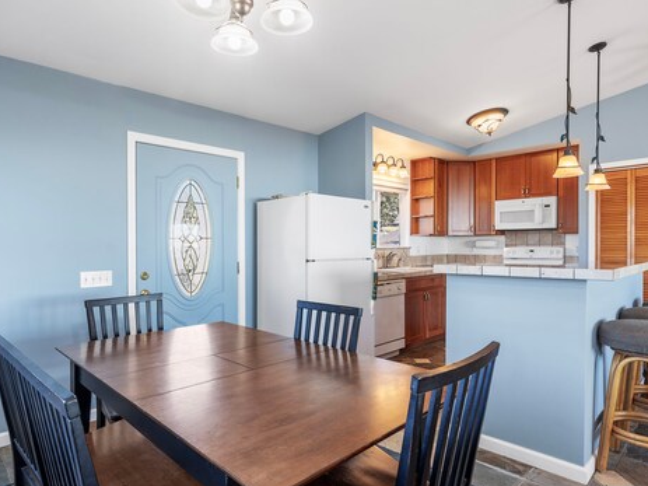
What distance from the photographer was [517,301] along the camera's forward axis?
2248 mm

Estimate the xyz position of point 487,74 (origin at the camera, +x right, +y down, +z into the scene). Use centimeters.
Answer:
(135, -138, 342)

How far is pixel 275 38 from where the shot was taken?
2.59 meters

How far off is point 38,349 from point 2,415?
408mm

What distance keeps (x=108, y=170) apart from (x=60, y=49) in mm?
741

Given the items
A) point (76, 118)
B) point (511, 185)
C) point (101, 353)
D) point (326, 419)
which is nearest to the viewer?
point (326, 419)

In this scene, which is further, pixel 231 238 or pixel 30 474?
pixel 231 238

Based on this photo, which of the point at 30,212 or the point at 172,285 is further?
the point at 172,285

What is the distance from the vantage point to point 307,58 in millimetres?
2818

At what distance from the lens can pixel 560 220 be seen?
473cm

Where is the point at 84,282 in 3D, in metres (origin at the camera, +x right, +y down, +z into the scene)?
(-1.58, 0.26, 2.68)

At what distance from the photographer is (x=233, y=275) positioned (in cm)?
346

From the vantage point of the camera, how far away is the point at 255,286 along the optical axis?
3637 mm

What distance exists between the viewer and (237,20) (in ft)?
5.13

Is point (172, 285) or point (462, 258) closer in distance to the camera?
point (172, 285)

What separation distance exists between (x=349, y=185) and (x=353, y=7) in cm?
169

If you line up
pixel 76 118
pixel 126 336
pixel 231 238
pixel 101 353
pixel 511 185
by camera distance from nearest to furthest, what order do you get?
pixel 101 353, pixel 126 336, pixel 76 118, pixel 231 238, pixel 511 185

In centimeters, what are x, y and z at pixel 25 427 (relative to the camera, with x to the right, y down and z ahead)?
(-86, 53, 116)

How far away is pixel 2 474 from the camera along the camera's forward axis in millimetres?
2101

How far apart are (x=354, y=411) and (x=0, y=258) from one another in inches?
92.5

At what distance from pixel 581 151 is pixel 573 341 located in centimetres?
319

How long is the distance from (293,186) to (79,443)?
3.27 m

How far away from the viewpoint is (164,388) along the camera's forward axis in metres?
1.33
